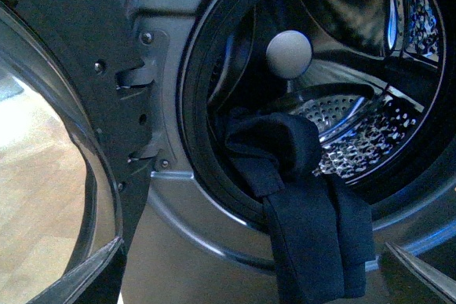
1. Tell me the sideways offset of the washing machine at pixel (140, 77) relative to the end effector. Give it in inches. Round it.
left by 3 inches
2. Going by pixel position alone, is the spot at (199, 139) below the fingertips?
no
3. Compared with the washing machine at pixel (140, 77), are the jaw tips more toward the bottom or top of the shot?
bottom
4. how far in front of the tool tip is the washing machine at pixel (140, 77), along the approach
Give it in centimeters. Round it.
25 centimeters
